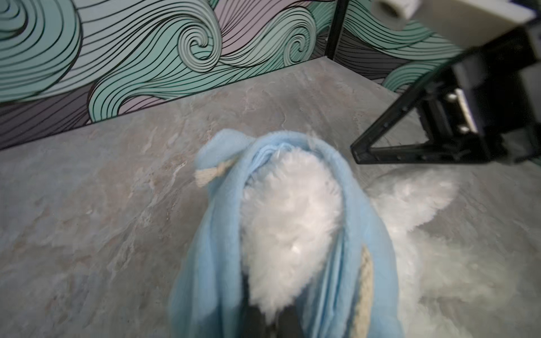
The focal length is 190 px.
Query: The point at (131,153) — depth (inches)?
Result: About 13.7 inches
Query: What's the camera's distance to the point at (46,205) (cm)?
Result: About 27.7 centimetres
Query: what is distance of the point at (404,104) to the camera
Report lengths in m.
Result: About 0.138 metres
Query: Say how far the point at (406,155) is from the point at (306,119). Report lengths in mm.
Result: About 308 millimetres
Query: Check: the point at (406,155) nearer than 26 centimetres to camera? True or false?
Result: True
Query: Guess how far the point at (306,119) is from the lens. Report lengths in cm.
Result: About 43.7 centimetres
